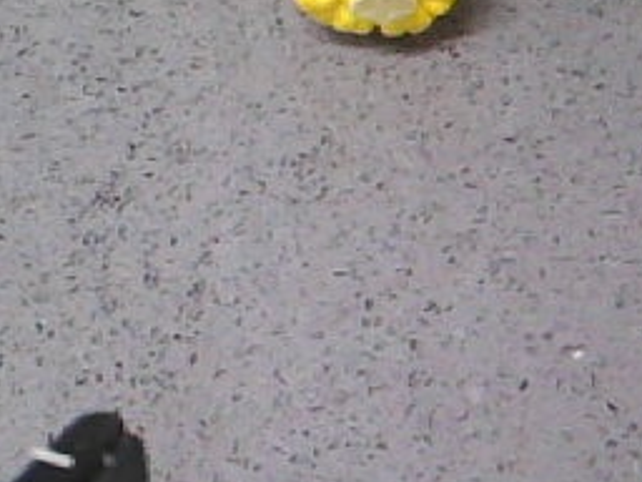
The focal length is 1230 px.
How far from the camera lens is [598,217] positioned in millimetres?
307

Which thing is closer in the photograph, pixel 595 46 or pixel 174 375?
pixel 174 375

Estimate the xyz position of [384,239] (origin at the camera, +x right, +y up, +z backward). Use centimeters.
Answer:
(1.6, 0.0, -30.7)

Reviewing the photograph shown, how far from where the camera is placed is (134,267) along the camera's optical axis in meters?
0.305

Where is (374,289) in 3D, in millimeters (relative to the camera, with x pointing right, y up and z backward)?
(13, -12, -300)

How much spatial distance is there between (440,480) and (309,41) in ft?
0.422

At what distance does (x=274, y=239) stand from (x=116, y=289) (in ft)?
0.131

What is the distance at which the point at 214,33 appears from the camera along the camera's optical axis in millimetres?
342

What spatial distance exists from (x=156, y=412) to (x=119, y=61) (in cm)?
10.3

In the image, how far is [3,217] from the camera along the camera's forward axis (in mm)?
314

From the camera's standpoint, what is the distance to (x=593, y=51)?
0.334 meters

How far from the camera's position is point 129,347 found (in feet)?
0.967

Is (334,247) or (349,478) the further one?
(334,247)

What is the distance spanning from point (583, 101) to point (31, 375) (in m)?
0.156

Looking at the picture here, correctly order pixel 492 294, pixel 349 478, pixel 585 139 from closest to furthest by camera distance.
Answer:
pixel 349 478 → pixel 492 294 → pixel 585 139

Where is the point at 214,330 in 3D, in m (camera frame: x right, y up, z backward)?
(-0.025, -0.021, -0.296)

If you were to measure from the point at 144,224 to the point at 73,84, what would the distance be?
5.0 cm

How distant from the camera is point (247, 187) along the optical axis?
316 mm

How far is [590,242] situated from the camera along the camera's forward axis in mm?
304

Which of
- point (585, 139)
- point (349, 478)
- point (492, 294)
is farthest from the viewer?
point (585, 139)

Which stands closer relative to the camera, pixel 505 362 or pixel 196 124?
pixel 505 362

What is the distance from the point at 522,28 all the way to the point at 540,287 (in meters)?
0.081

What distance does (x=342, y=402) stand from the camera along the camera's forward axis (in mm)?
286
